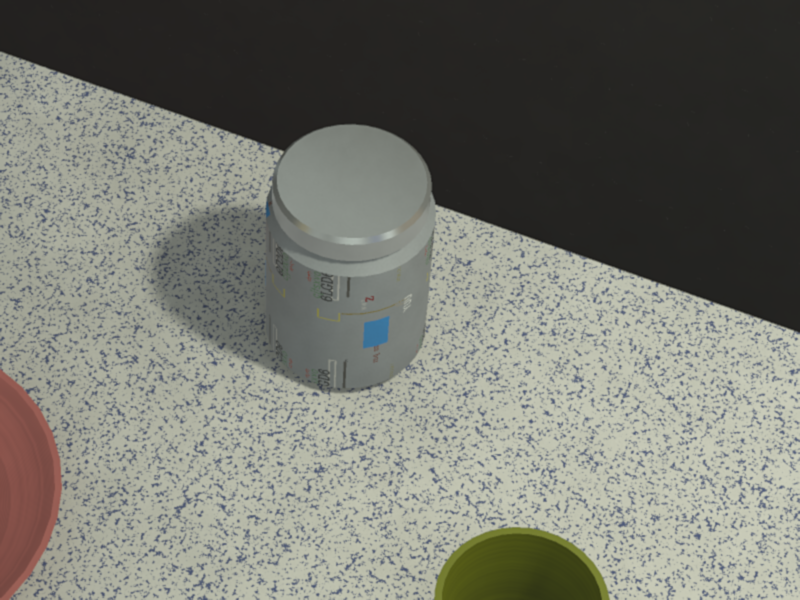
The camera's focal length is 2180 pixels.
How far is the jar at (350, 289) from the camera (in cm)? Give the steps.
True span ≈ 12.2 cm
Opposite edges: (350, 125), (350, 387)
Span in the image = 387 - 125 = 262 px
Depth = focal length × true span / span in the image = 2180 × 12.2 / 262 = 101.5 cm
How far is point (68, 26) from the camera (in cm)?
157.3
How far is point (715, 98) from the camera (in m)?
1.367
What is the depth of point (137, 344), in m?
1.018
